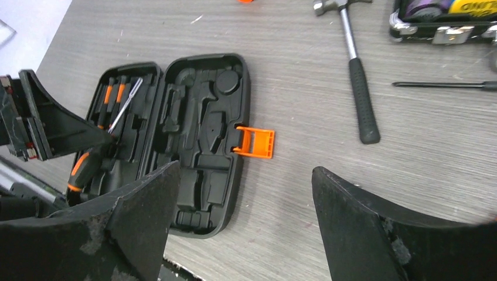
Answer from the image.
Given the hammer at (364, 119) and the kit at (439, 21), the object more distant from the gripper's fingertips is the kit.
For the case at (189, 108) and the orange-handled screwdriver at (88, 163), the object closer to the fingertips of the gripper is the case.
